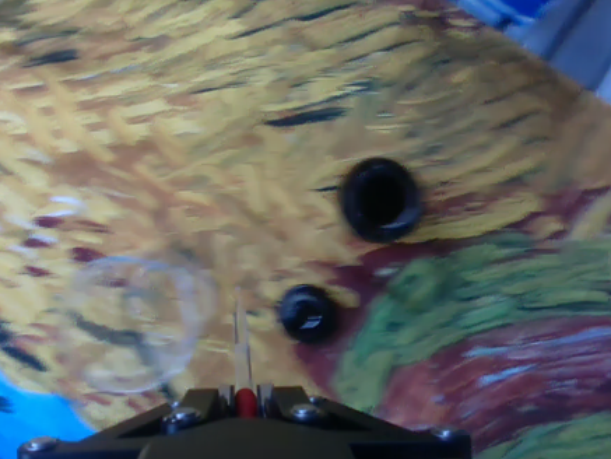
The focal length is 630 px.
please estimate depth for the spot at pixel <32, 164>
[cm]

~48.1 centimeters

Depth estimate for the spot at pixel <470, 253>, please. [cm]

~47.9 centimeters

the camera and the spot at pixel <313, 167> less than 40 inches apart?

yes

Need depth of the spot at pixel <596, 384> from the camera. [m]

~0.482 meters

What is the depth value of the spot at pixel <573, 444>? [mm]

~485 millimeters

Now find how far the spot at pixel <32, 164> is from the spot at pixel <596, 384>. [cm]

~45.5 centimeters

